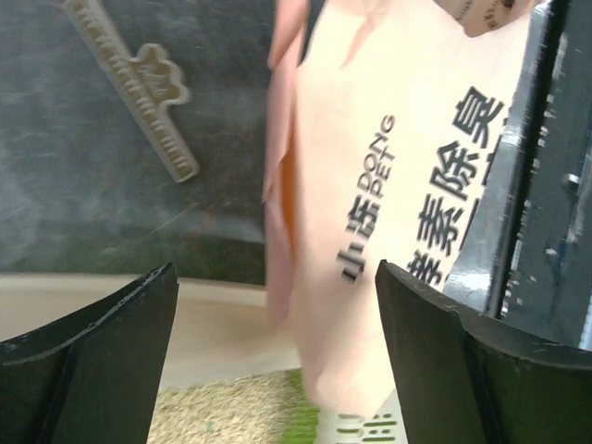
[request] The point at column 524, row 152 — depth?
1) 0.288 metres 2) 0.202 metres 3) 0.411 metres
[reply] 3
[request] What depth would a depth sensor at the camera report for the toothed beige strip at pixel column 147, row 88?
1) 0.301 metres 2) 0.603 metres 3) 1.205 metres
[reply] 1
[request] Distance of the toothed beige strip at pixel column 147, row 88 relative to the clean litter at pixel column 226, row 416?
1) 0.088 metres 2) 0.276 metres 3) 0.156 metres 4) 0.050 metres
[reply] 2
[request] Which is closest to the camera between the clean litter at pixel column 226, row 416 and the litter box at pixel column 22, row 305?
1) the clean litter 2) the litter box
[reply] 2
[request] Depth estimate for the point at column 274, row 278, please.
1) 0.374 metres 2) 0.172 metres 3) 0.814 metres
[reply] 2
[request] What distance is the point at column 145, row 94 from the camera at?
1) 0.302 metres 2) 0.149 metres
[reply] 1
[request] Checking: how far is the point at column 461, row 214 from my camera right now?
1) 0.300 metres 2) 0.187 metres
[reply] 2
